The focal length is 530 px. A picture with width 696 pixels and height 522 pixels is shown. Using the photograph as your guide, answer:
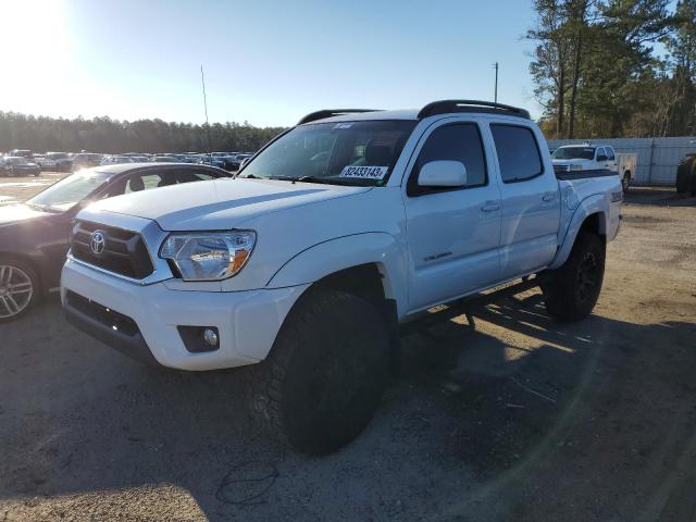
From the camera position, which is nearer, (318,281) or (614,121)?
(318,281)

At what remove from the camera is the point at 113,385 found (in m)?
3.98

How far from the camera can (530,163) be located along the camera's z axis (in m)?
4.65

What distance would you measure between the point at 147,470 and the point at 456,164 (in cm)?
258

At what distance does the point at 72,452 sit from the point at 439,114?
10.6 ft

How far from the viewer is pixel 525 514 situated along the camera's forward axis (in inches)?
103

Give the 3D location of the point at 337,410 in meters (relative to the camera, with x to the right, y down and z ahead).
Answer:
(-0.06, 0.86, 3.03)

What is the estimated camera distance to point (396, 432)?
3.38 m

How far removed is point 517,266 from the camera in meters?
4.46

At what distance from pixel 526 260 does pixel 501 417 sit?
1532mm

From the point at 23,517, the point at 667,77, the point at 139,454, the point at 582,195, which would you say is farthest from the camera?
the point at 667,77

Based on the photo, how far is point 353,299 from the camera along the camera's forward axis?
3.02 m

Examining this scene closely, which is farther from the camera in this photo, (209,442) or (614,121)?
(614,121)

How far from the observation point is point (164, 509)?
264 centimetres

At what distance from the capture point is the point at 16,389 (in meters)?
3.91

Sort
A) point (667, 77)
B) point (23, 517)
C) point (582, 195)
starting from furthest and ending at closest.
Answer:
1. point (667, 77)
2. point (582, 195)
3. point (23, 517)

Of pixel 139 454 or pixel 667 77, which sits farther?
pixel 667 77

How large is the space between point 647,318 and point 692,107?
4320cm

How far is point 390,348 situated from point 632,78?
43027mm

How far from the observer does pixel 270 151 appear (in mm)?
4430

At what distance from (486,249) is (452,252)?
47 cm

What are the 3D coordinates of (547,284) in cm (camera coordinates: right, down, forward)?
(200, 23, 527)

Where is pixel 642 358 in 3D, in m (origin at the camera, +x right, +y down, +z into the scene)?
(2.56, 0.85, 4.58)
